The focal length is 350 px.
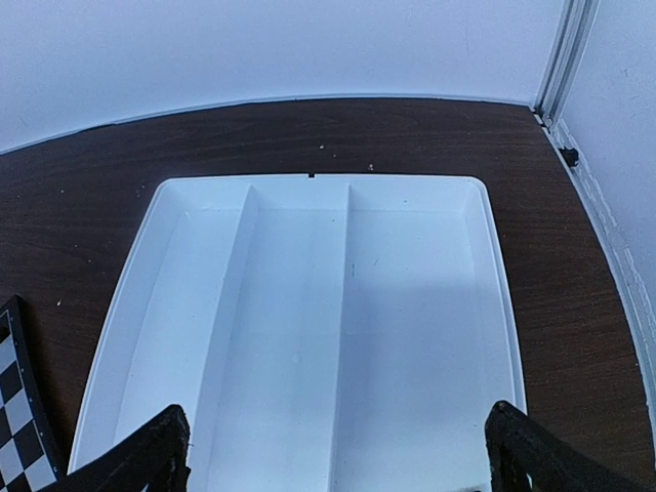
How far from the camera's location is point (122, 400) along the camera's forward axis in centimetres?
20.5

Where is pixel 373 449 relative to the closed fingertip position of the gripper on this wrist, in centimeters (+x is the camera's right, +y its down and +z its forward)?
(2.3, 7.1, 9.4)

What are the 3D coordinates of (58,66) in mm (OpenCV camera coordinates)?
(-417, -270, 365)

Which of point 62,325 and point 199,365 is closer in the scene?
point 199,365

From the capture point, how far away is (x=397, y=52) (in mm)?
383

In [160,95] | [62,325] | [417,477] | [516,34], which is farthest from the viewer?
[160,95]

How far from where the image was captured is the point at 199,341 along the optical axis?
0.766ft

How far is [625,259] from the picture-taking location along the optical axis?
0.930ft

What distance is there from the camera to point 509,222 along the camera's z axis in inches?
11.12

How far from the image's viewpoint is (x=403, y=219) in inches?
11.20

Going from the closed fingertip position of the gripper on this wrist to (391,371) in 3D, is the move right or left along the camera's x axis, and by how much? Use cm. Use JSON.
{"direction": "right", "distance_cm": 3.6}

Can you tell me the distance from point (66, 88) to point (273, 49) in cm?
34.7

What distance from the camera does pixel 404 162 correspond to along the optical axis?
1.088 ft

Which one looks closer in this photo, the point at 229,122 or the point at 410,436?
the point at 410,436

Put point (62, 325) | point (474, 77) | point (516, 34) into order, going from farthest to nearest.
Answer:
point (474, 77), point (516, 34), point (62, 325)

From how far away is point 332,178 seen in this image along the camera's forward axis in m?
0.268

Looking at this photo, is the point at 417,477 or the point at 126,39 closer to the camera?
the point at 417,477

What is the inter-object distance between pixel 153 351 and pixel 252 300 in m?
0.088

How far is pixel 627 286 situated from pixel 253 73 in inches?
19.93

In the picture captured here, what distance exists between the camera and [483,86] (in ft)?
1.340

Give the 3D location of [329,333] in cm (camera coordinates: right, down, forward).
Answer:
(-0.2, 6.2, 23.3)

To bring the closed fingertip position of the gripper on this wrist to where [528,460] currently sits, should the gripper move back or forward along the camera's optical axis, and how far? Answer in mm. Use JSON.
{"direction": "back", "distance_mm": 26}

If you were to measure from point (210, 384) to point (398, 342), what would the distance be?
13.0cm

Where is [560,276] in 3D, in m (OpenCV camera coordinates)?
(0.190, 0.027, 0.248)

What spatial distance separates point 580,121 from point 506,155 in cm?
15.7

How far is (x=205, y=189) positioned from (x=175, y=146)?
0.450ft

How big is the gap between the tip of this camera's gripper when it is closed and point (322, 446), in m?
0.121
